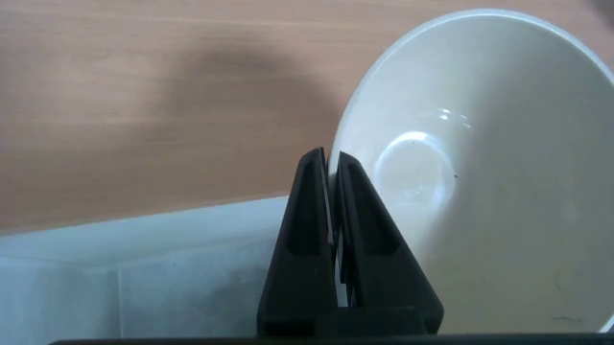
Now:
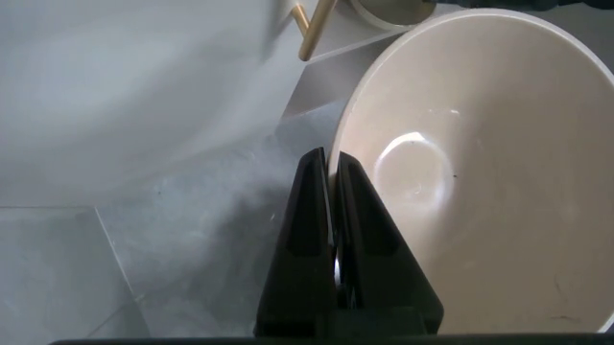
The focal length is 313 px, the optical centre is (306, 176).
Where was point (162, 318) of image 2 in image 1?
out of view
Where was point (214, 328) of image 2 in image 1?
out of view
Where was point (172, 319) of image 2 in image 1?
out of view
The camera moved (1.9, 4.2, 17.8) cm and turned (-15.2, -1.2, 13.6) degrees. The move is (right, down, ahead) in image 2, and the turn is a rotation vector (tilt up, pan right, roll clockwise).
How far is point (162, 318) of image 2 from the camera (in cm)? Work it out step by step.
Match in image 1: out of view, so can't triangulate
Depth ≈ 73.2 cm
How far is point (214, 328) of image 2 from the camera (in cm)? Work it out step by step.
Match in image 1: out of view, so can't triangulate
Depth ≈ 76.4 cm
